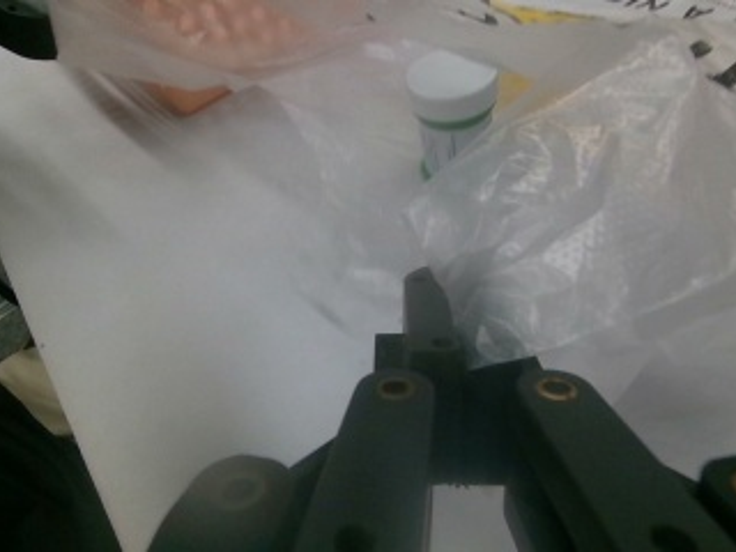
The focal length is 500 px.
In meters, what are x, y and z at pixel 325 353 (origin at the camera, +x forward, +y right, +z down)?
(0.205, -0.017, 0.031)

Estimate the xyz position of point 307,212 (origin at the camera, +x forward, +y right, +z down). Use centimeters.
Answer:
(25.9, -3.1, -3.3)

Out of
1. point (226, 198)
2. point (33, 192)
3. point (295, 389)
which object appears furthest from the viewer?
point (33, 192)

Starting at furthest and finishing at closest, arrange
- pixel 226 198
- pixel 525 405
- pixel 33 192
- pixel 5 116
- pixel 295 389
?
pixel 5 116 > pixel 33 192 > pixel 226 198 > pixel 295 389 > pixel 525 405

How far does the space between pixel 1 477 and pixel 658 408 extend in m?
0.333

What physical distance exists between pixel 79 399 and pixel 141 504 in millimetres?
61

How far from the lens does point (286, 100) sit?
32.2cm

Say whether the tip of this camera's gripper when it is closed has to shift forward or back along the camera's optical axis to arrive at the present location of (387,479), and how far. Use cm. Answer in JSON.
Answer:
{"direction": "back", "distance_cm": 5.8}

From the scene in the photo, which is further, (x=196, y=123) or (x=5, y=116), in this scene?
(x=5, y=116)

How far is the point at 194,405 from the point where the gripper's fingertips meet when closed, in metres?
0.134

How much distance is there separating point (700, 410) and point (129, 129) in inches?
14.24

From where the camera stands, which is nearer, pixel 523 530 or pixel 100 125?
pixel 523 530

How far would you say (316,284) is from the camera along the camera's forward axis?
0.229 metres

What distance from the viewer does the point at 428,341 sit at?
0.281 feet

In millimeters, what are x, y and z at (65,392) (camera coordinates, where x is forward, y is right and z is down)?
(223, -130, 50)

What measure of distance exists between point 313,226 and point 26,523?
0.218 meters

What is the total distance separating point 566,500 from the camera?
0.052m

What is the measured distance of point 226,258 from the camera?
252 mm

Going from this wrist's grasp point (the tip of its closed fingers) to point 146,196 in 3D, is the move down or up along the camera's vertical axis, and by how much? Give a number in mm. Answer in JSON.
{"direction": "up", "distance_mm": 53}

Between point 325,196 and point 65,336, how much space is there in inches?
5.53

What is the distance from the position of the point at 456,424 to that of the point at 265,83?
0.306 metres

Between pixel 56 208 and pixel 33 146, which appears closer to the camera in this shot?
pixel 56 208

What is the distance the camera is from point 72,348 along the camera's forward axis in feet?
0.779

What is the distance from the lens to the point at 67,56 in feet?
0.875

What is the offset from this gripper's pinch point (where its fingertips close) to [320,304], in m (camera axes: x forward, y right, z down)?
(0.110, -0.036, 0.006)

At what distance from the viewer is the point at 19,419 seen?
32.2cm

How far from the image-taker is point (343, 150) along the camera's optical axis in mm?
280
